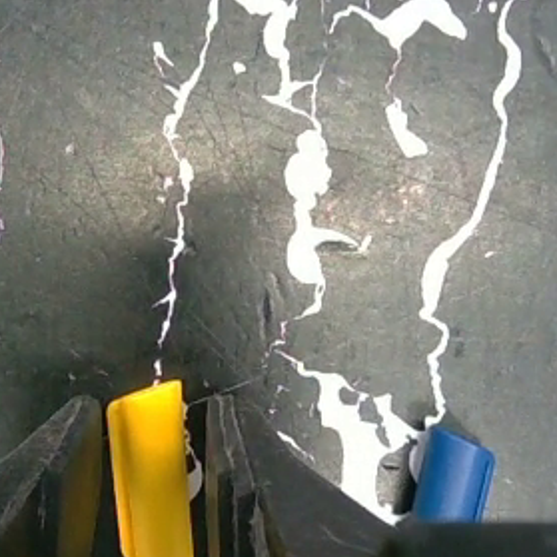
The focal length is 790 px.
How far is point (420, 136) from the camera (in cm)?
14.7
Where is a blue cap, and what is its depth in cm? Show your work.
Pixel: (458, 470)
Endpoints: (419, 471), (489, 486)
Span in the image = sqrt((489 - 419)^2 + (486 - 471)^2) = 72 px
Physical span: about 1.3 cm
Distance = focal length * physical span / span in the image = 790 * 1.3 / 72 = 14.3 cm
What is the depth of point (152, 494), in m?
0.146
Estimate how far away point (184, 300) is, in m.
0.151
